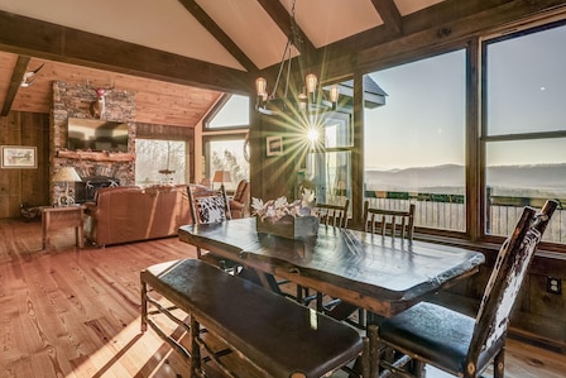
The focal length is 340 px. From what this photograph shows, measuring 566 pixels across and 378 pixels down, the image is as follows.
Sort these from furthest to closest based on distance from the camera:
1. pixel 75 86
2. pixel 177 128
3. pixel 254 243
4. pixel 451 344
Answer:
pixel 177 128, pixel 75 86, pixel 254 243, pixel 451 344

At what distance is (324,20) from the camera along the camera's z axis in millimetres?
3818

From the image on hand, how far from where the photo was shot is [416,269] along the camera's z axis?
1.67 m

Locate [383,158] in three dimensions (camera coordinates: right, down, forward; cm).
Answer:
(112, -34, 371)

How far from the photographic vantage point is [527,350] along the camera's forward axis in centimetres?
232

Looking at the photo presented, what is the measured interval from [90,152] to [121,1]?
543cm

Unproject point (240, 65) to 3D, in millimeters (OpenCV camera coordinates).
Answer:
(-626, -1837, 4941)

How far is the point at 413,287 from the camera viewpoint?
4.69ft

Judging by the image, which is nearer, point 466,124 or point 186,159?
point 466,124

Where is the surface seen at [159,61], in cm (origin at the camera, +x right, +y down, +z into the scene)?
(-151, -156, 410)

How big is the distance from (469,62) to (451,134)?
0.64 m

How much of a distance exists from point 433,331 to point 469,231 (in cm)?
166

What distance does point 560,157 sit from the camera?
2.51 meters

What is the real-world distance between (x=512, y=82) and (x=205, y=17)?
3.61 metres

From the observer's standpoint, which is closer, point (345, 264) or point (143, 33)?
point (345, 264)

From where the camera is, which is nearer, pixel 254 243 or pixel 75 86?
pixel 254 243

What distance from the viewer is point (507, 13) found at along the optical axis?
2569 millimetres

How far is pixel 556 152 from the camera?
8.30 feet

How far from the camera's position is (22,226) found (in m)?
7.30

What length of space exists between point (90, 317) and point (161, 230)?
9.81 feet

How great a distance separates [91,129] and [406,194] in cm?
775

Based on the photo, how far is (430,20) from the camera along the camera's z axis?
3.06 m

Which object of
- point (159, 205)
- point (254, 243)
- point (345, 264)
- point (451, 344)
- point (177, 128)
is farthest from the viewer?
point (177, 128)
